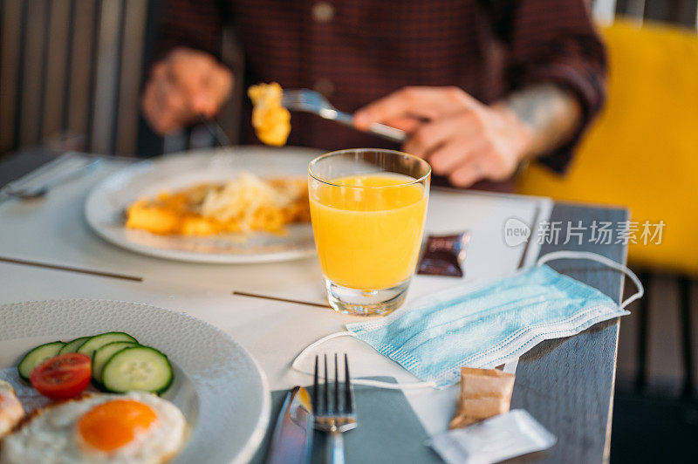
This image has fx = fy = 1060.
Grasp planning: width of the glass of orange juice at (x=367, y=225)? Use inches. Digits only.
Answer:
3.0
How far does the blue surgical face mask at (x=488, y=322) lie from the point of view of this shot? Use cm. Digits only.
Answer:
72.7
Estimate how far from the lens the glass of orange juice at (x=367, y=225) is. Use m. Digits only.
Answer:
0.727
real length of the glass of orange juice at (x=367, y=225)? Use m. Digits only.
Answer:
0.115
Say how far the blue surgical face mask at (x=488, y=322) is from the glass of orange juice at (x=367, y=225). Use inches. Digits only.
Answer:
4.2
